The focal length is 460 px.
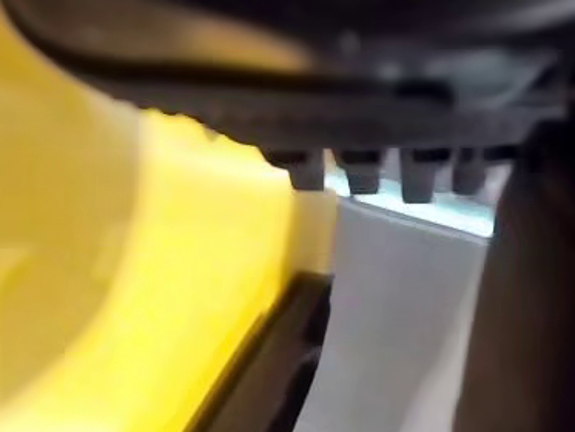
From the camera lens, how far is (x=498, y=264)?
6.1cm

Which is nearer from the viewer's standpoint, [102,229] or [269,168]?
[102,229]

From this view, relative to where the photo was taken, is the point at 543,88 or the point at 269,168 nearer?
the point at 543,88

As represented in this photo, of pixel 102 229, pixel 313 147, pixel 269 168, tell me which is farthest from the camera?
pixel 269 168

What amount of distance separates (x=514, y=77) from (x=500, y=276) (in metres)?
0.026

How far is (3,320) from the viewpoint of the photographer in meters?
0.133

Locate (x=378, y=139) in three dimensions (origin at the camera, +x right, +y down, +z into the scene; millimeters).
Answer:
(14, -12, 71)

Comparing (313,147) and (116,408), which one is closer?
(313,147)

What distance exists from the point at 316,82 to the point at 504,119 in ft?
0.085

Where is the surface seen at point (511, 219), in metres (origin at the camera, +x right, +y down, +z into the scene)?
(0.030, 0.000, 0.059)

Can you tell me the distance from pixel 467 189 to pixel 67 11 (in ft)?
0.262

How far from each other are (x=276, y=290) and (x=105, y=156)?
0.189m

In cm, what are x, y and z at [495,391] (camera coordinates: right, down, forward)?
(2.8, 2.4, 5.8)

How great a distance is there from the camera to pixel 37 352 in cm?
14.5

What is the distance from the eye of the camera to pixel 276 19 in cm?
5.2

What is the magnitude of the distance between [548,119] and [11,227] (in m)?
0.124

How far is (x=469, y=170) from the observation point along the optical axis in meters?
0.088

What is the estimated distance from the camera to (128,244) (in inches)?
6.40

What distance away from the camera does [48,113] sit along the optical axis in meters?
0.131

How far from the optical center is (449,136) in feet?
0.218

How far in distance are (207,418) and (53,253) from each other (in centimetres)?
15.0

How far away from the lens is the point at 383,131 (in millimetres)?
68

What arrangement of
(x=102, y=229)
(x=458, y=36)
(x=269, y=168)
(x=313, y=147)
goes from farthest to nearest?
(x=269, y=168) → (x=102, y=229) → (x=313, y=147) → (x=458, y=36)
